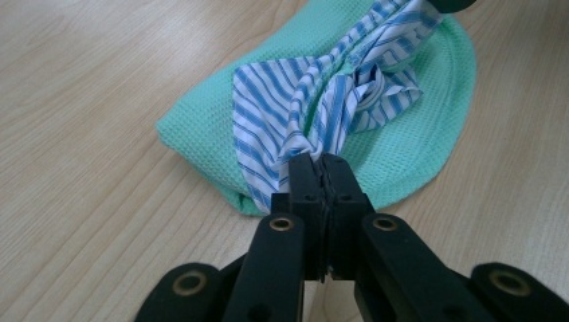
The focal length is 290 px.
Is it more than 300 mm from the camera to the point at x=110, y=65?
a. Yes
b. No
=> b
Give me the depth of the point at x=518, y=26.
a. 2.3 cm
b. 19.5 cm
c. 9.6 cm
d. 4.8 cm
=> b
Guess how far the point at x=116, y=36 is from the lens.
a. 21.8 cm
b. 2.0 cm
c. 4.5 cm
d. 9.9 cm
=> a
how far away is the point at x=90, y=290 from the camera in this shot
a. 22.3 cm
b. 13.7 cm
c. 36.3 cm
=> b
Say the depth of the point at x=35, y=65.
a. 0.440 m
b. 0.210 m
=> b
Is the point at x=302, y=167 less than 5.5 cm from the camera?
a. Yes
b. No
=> b
